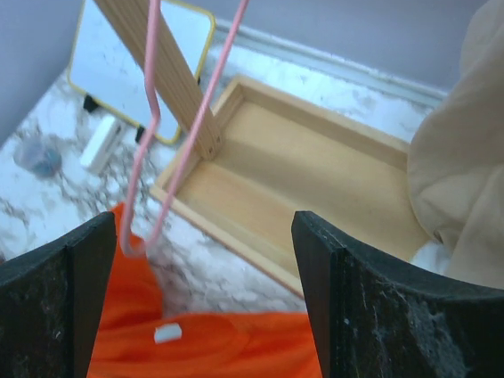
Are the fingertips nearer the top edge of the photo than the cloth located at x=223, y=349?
yes

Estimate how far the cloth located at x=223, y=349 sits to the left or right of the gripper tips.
1.1 cm to the right

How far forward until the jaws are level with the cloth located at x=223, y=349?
1.6 cm

